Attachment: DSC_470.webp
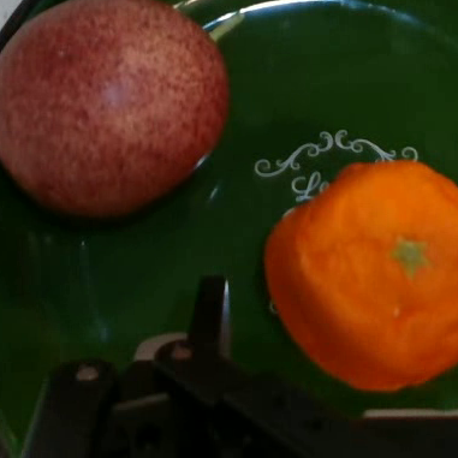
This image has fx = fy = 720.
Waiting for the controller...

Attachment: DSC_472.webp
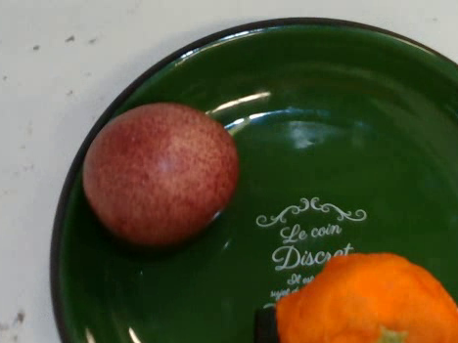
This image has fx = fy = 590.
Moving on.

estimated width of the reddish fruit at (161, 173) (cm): 6.4
